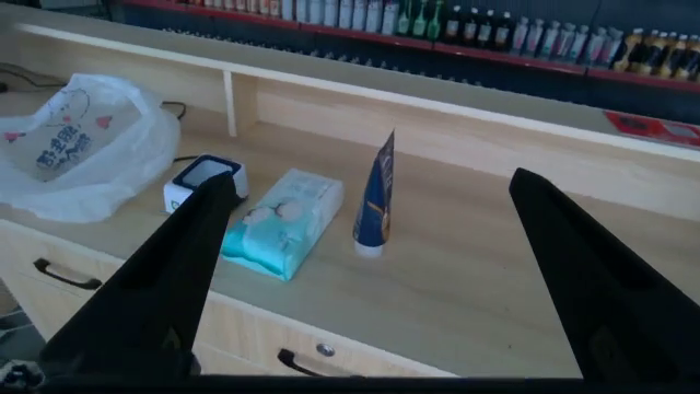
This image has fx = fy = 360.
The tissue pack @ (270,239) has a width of 10.6 cm.
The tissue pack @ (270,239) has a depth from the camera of 49.5 cm.
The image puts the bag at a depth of 70.0 cm.
